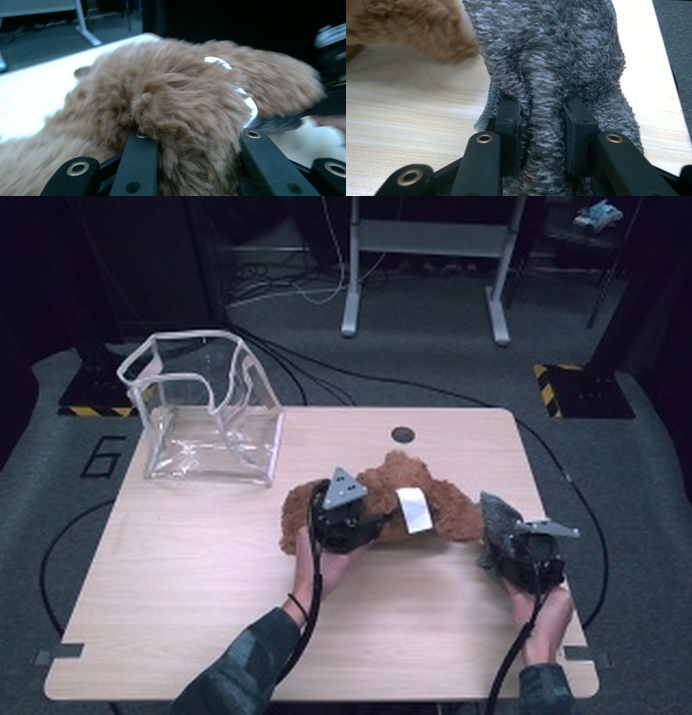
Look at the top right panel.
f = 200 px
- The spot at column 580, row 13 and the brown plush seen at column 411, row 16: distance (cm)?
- 12.4 cm.
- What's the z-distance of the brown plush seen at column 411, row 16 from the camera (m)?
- 0.145 m.
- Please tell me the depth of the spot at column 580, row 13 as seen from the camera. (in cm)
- 8.6 cm.
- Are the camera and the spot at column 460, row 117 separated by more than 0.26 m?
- No.
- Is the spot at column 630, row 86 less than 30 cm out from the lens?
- Yes.
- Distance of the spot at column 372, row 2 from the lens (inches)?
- 5.3 in.
